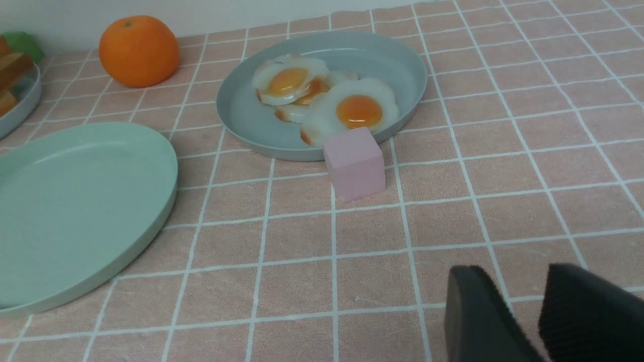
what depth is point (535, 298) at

That's 24.9 cm.

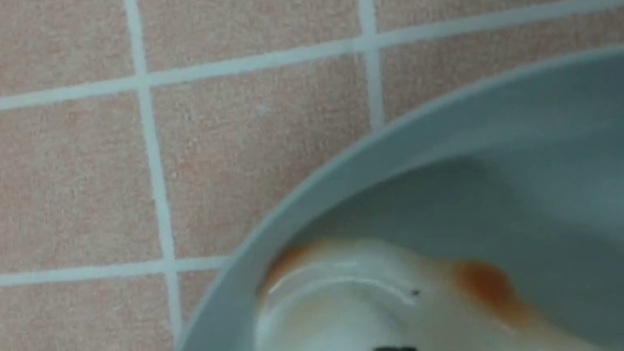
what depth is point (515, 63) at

That's 14.0 cm.

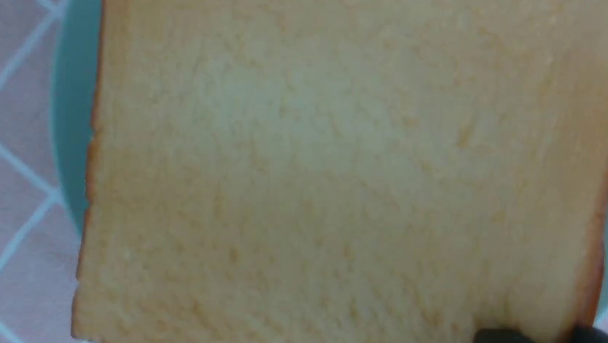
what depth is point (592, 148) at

That's 12.6 cm.

